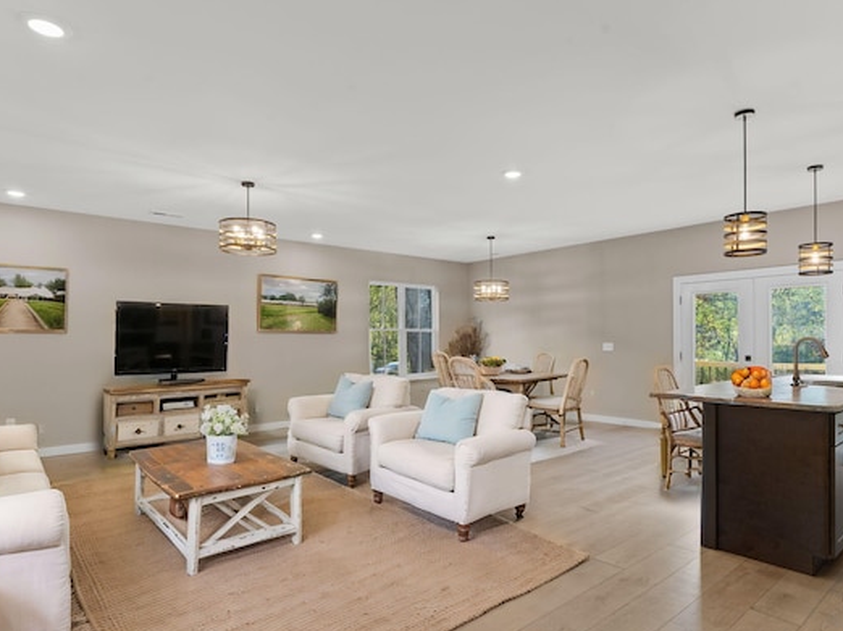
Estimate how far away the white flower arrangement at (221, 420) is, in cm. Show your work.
Edge pixels: (200, 420), (248, 420)
Physical size ≈ 30.8 cm
Size in the image = 248 - 200 = 48 px
Focal length ≈ 520 px
Depth = focal length · physical size / size in the image = 520 · 30.8 / 48 = 333.7 cm
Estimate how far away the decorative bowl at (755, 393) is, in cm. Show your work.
Edge pixels: (735, 392), (772, 392)
Physical size ≈ 20.9 cm
Size in the image = 772 - 735 = 37 px
Depth = focal length · physical size / size in the image = 520 · 20.9 / 37 = 293.7 cm
